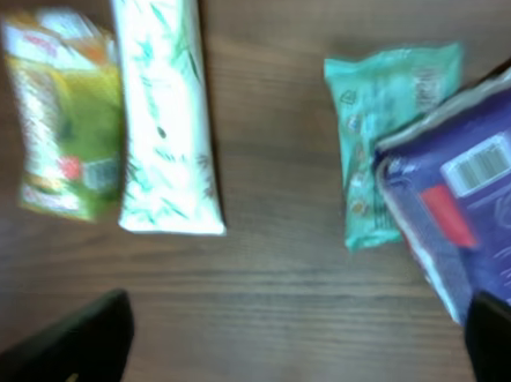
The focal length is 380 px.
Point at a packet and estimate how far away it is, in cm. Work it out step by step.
Location: (60, 51)
Opposite edges: (55, 9), (78, 218)
Apparent size = sqrt((78 - 55)^2 + (218 - 9)^2) = 210 px
Real size: about 13.6 cm
Depth = focal length * real size / apparent size = 380 * 13.6 / 210 = 24.6 cm
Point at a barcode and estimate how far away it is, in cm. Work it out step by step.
Location: (491, 158)
Opposite edges: (473, 148), (492, 181)
Apparent size = sqrt((492 - 473)^2 + (181 - 148)^2) = 38 px
Real size: about 1.9 cm
Depth = focal length * real size / apparent size = 380 * 1.9 / 38 = 19.0 cm
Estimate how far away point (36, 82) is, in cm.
22.9
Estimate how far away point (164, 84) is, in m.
0.232
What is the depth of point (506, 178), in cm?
17.9
